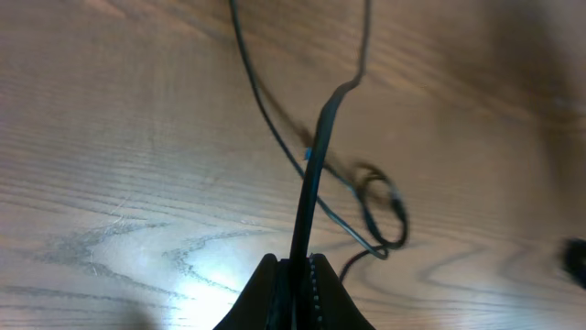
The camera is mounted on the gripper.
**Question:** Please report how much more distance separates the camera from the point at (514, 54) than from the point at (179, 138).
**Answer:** 11.2 cm.

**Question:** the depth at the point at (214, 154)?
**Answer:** 29.4 cm.

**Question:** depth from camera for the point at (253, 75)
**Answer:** 29.7 cm.

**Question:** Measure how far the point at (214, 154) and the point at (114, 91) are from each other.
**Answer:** 10.3 cm.

